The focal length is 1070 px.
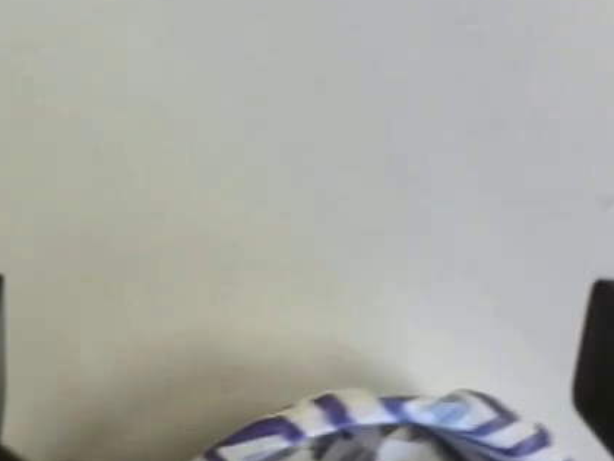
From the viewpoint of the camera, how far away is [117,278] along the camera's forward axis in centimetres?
28.5

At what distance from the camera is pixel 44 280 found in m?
0.277

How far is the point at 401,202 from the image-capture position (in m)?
0.307

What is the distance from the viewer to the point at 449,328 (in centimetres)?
32.7

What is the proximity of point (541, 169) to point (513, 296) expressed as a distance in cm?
3.9

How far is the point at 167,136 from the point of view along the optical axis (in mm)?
275

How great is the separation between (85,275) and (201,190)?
1.50 inches

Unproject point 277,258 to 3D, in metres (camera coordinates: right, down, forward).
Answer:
(-0.009, 0.008, 0.299)

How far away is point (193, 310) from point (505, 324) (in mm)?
95

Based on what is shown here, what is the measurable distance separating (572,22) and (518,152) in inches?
1.46

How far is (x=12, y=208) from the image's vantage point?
26.8cm

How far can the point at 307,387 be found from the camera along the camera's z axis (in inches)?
12.51

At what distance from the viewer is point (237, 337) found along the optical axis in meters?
0.304

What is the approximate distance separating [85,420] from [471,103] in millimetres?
137

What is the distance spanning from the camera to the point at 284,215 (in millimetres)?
296

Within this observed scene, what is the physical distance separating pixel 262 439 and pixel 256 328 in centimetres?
3.9

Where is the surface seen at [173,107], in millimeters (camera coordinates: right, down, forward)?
(-34, -32, 273)

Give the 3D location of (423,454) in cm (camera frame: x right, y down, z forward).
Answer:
(3.2, 6.5, 32.9)
